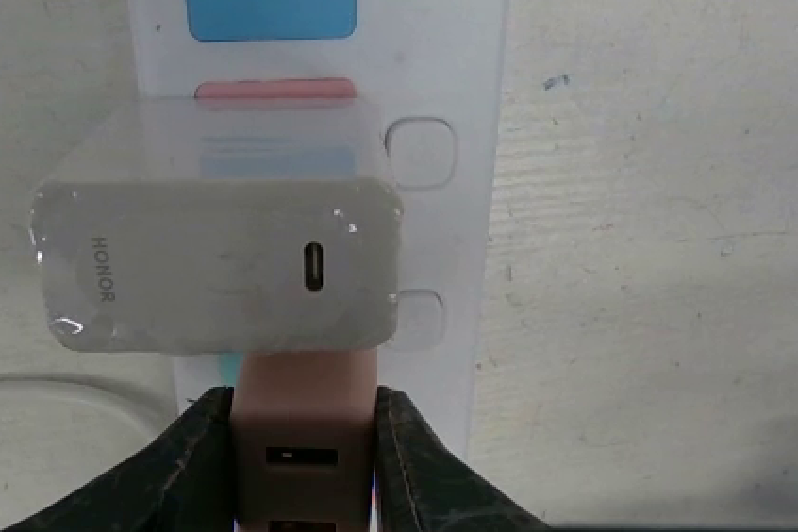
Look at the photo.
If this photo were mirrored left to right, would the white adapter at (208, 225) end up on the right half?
yes
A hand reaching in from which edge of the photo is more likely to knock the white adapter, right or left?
left
